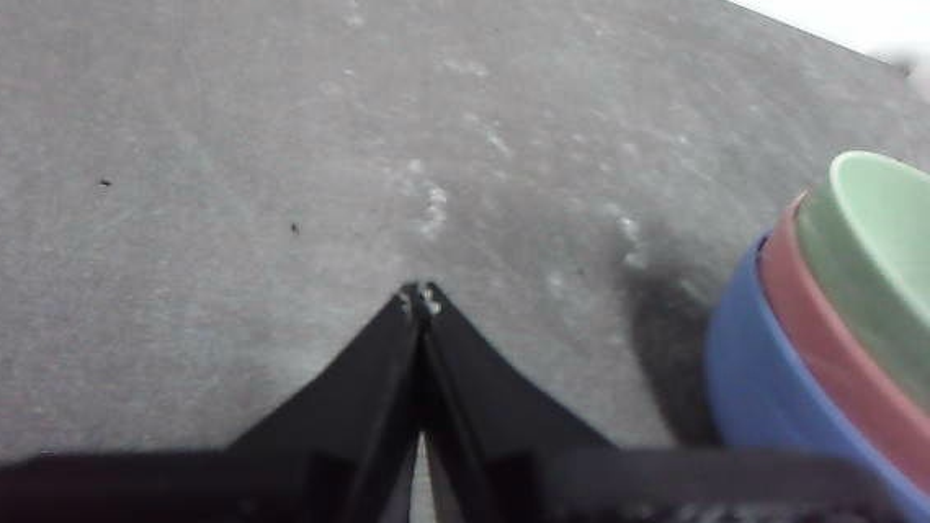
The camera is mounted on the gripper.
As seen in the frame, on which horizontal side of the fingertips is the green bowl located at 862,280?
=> right
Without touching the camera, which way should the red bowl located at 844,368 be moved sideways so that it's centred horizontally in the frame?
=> left
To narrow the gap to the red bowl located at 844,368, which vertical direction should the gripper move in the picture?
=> down
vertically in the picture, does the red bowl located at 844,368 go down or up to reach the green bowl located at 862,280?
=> up
